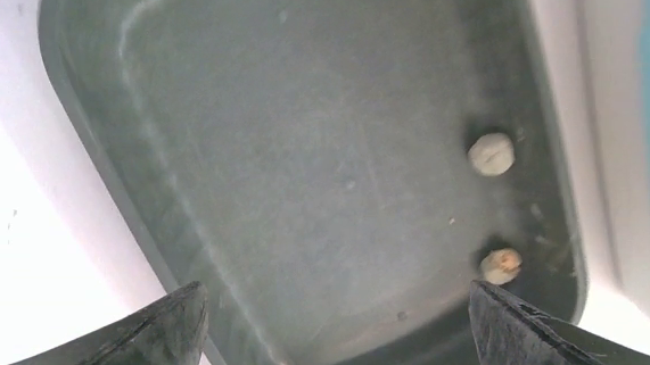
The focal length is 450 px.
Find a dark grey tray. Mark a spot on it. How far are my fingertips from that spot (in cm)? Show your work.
Where the fingertips would meet: at (337, 291), depth: about 14.9 cm
Dark grey tray: at (278, 118), depth: about 29.8 cm
Forward = object depth - fingertip depth = 29.8 - 14.9 = 14.9 cm
Right of the fingertips: about -4.2 cm
Down from the fingertips: about -9.8 cm
Total distance = sqrt(forward^2 + right^2 + down^2) = sqrt(14.9^2 + (-4.2)^2 + (-9.8)^2) = 18.3 cm
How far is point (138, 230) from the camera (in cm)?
24.2
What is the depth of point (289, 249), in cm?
32.5
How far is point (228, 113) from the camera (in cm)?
29.0
